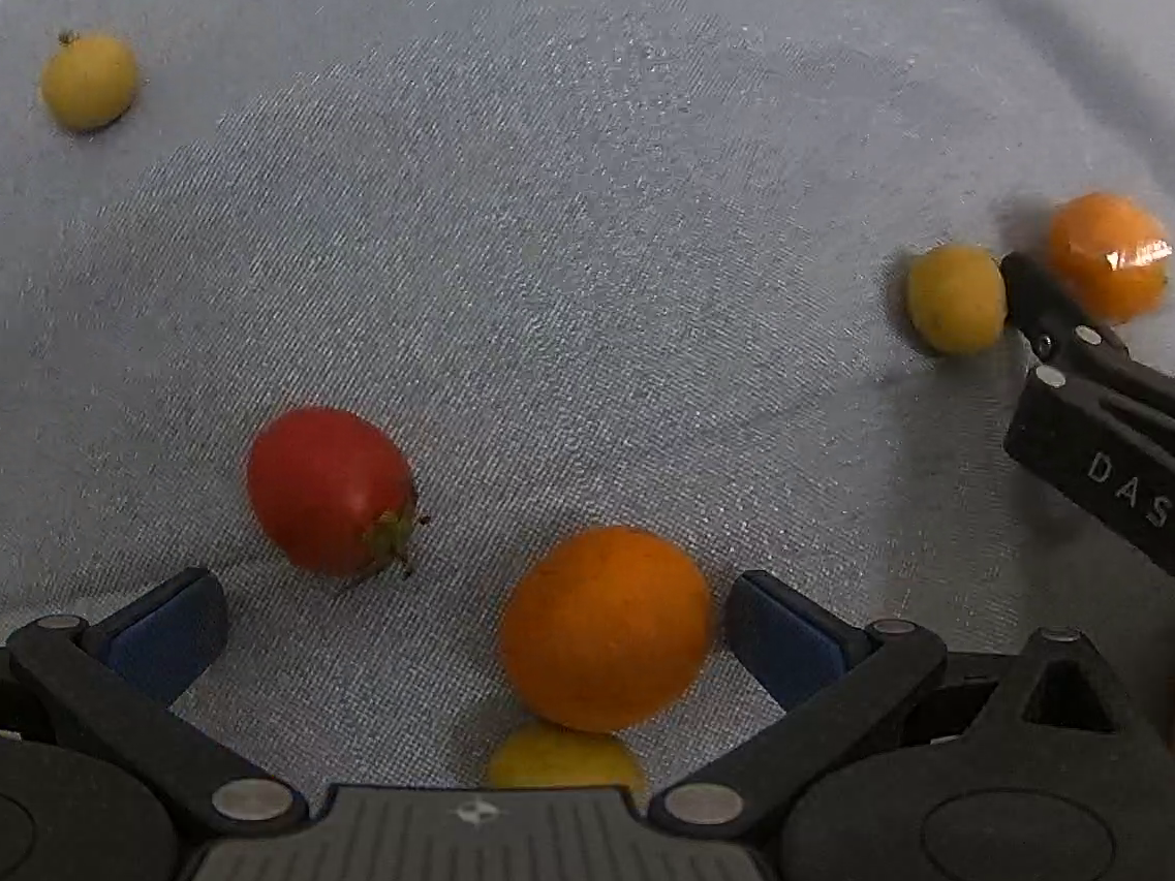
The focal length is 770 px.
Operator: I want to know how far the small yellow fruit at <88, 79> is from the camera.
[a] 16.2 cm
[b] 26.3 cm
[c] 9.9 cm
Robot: [a]
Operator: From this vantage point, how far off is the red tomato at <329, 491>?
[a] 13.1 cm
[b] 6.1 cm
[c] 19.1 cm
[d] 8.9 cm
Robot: [a]
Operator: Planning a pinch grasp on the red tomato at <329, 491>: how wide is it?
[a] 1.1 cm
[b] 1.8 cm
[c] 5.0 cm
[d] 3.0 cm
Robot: [d]
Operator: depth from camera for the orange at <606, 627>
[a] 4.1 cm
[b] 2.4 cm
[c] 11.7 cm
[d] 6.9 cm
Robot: [c]
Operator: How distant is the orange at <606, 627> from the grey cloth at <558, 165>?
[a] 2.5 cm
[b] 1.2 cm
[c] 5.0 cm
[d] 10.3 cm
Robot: [d]
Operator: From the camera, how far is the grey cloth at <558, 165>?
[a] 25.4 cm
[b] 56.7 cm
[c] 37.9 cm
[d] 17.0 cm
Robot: [d]
